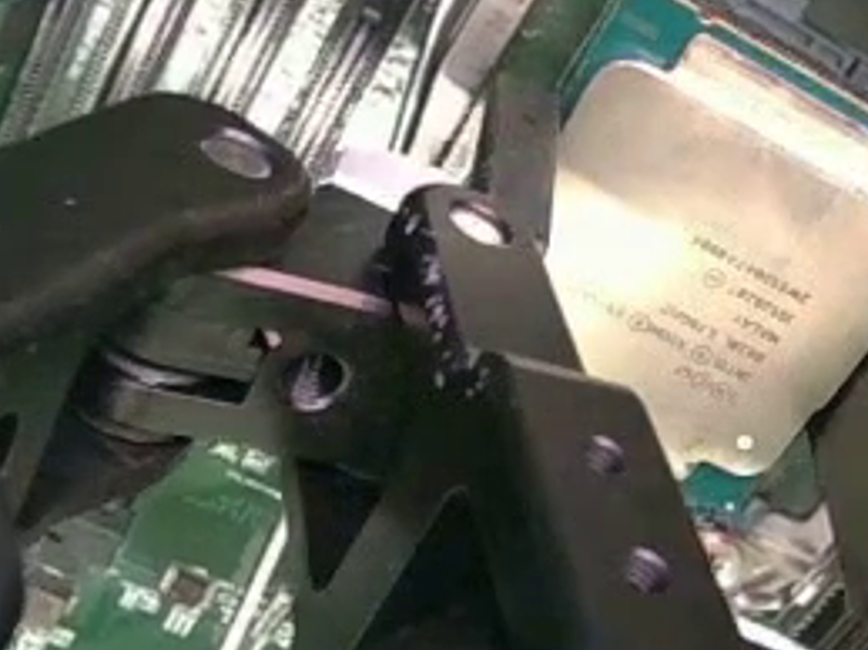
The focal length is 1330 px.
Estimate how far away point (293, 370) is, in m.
0.106
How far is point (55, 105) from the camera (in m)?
0.148
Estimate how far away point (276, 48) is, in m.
0.145
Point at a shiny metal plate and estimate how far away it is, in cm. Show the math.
Position in the image: (738, 252)
Edge pixels: (563, 141), (860, 360)
Span in the image = sqrt((860 - 563)^2 + (360 - 141)^2) = 369 px
Physical span: about 4.2 cm
Distance = focal length * physical span / span in the image = 1330 * 4.2 / 369 = 15.1 cm
